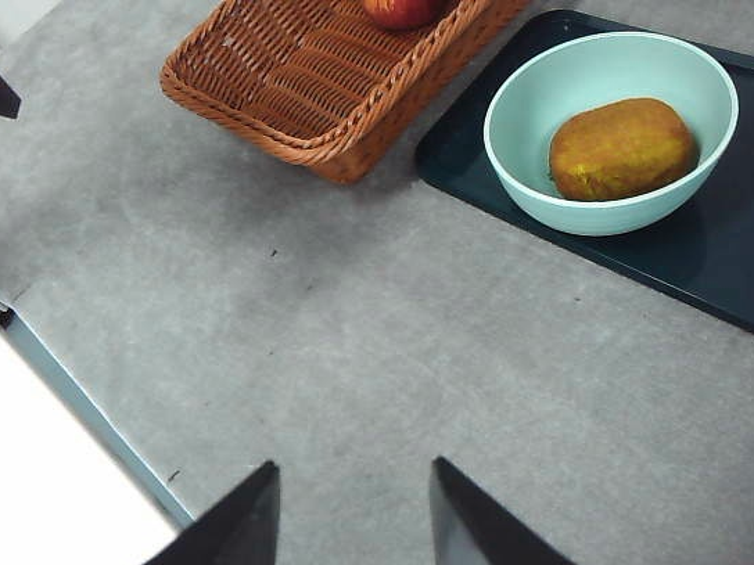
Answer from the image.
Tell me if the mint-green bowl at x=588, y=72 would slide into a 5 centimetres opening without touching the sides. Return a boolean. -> false
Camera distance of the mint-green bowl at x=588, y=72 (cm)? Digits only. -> 36.1
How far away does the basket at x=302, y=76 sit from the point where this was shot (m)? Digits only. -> 0.489
